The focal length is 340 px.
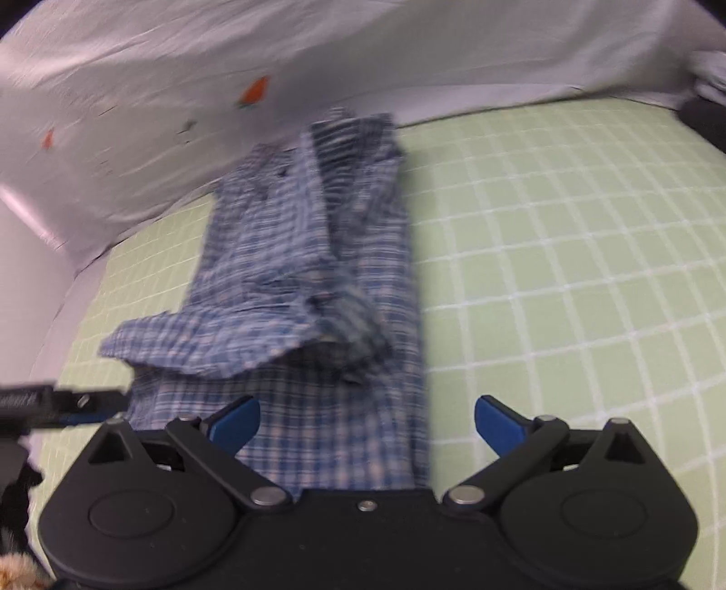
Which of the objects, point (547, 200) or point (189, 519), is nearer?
point (189, 519)

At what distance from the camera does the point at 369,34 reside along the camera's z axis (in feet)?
1.006

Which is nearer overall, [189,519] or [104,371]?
[189,519]

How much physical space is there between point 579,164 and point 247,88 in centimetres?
41.5

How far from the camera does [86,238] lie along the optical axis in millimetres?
538

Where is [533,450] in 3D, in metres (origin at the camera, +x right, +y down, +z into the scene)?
(0.039, 0.032, 0.071)

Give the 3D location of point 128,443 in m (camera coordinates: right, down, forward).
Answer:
(-0.060, 0.031, 0.064)

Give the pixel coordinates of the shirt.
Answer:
(309, 281)

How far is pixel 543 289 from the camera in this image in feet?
0.707

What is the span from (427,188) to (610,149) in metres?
0.222

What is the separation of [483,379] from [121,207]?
662 mm

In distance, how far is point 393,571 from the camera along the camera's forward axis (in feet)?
0.128

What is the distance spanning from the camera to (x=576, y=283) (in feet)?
0.684

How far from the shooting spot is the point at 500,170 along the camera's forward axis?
30.1 centimetres

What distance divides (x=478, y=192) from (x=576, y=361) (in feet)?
0.605

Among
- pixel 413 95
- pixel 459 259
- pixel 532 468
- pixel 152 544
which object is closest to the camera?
pixel 152 544

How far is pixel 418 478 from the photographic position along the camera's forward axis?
0.167 meters

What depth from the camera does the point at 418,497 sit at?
0.057 metres
